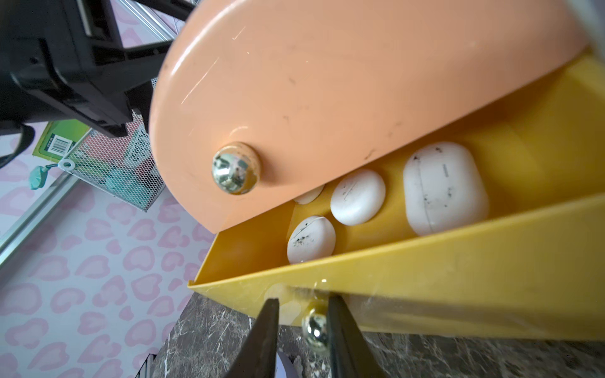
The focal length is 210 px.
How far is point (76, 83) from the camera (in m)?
0.108
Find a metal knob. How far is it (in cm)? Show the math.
Position in the image: (236, 162)
Edges: (218, 186), (254, 151)
Size in the image = √((254 - 218)² + (186 - 151)²) = 50 px
Actual size ≈ 2.2 cm
Depth = focal length · actual size / size in the image = 210 · 2.2 / 50 = 9.2 cm
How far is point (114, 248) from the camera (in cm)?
56.6
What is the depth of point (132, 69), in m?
0.118
